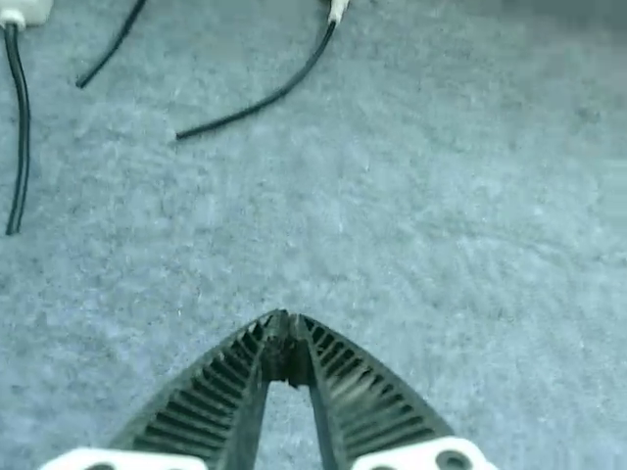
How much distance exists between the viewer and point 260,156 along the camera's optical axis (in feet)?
0.712

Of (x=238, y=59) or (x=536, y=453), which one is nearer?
(x=536, y=453)

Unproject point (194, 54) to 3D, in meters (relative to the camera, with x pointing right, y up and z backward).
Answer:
(-0.069, 0.096, -0.236)

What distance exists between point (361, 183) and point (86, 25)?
0.541 ft

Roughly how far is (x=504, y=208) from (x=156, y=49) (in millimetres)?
201

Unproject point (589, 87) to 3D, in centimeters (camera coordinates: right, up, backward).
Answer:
(17.6, 9.8, -29.4)

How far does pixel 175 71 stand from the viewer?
0.229 metres

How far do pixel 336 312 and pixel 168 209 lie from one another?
87mm

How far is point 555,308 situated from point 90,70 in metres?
0.254

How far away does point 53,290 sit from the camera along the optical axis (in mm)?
171

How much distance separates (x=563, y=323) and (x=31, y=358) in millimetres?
224

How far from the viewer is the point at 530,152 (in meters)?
0.256

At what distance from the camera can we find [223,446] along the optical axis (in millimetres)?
81

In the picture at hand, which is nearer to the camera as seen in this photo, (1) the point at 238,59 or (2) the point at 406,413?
(2) the point at 406,413

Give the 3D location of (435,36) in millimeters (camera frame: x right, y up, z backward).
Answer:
(72, 127, -285)

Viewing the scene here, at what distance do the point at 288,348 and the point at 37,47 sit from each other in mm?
207

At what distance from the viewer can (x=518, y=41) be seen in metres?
0.300

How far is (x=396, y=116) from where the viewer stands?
247mm

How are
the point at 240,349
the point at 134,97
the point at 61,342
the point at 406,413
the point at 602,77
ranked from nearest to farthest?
the point at 406,413 < the point at 240,349 < the point at 61,342 < the point at 134,97 < the point at 602,77

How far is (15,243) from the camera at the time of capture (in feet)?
0.578

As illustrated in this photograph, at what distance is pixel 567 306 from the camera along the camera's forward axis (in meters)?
0.214

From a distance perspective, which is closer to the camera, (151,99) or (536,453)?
(536,453)

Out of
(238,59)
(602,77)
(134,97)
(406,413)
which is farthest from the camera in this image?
(602,77)
